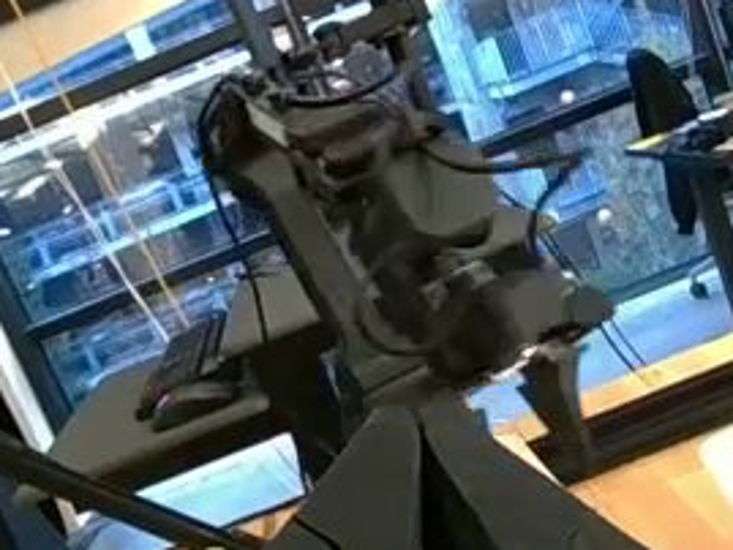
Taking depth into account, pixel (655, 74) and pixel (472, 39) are 0.7 metres apart.
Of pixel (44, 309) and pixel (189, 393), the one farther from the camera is pixel (44, 309).
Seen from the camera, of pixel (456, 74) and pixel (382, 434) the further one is pixel (456, 74).
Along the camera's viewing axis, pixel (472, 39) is 3.6 metres out.
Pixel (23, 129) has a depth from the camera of 3.5 metres.
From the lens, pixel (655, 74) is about 3.5 metres away.
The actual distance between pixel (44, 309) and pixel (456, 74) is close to 1.9 metres.
